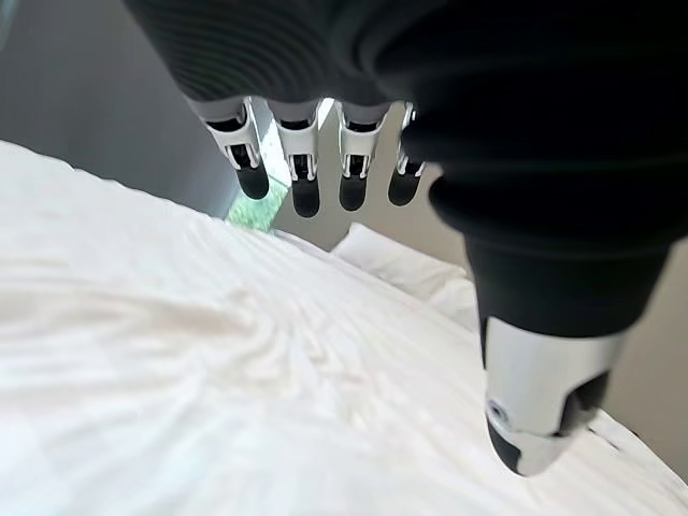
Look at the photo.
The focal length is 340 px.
pixel (268, 81) range from camera	0.073 meters
pixel (579, 321) range from camera	0.065 meters
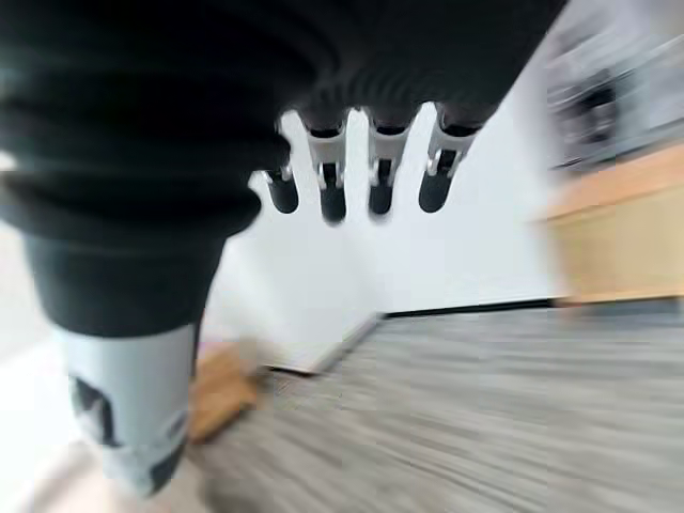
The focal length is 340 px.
pixel (351, 428) range from camera	1.364 meters
pixel (475, 52) range from camera	0.070 meters
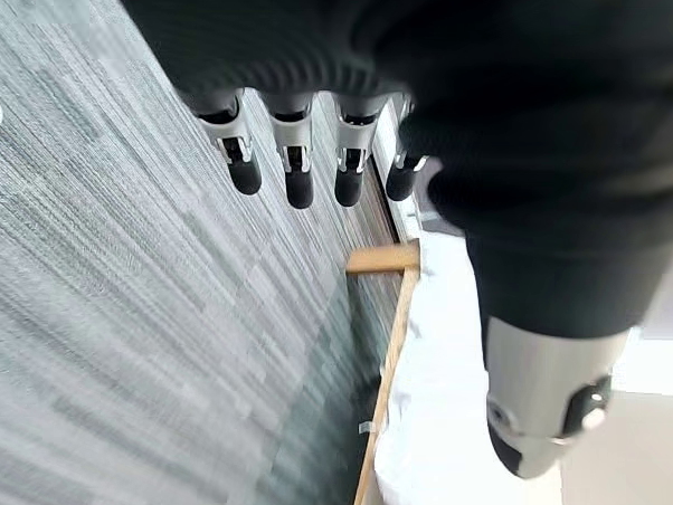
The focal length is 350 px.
pixel (40, 427) range from camera	0.503 meters
pixel (151, 173) range from camera	0.681 meters
